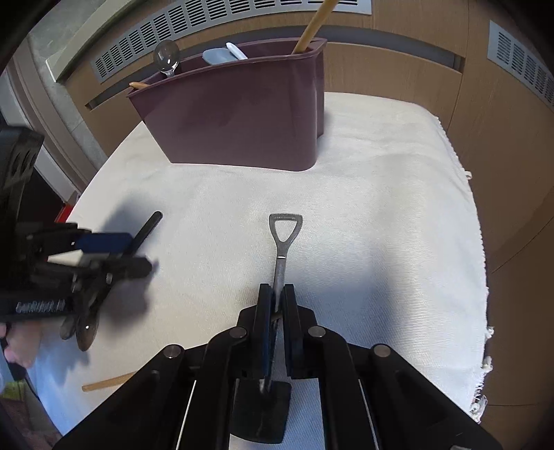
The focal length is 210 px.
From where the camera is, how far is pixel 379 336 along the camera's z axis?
0.103 meters

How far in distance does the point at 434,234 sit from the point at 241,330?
0.471 ft

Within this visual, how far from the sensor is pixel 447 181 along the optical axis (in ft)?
0.476

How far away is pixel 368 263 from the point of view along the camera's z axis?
0.128 meters

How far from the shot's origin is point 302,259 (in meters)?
0.139

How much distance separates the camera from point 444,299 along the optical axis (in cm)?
10.1

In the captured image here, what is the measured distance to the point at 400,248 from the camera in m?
0.127

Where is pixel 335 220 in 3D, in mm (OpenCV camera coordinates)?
(43, -10, 150)

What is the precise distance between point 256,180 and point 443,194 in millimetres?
168

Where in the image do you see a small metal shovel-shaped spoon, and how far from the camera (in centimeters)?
(282, 242), 14.8 centimeters

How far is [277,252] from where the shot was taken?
145 millimetres

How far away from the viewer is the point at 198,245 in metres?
0.159

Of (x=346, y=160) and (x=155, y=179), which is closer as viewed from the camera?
(x=346, y=160)

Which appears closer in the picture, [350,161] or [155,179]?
[350,161]

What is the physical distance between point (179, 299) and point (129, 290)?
2.21 inches

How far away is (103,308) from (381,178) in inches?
10.83

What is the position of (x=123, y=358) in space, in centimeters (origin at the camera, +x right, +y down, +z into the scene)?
(-12.1, 9.8, 11.5)

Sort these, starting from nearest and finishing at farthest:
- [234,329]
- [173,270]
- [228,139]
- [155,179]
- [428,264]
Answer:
[234,329]
[428,264]
[173,270]
[228,139]
[155,179]

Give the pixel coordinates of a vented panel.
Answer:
(207, 20)
